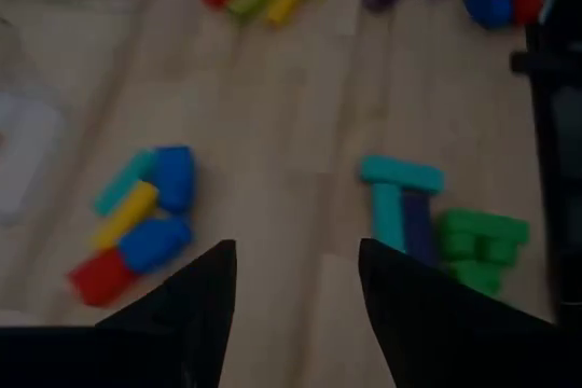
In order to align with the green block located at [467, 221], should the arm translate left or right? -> right
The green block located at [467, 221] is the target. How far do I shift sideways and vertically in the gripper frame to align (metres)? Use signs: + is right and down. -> (0.153, 0.062)
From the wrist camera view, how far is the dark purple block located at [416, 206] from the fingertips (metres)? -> 0.240
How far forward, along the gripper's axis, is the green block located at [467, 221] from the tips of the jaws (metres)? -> 0.169
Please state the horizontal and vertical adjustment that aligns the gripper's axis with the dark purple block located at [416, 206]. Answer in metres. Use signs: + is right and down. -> (0.122, 0.060)
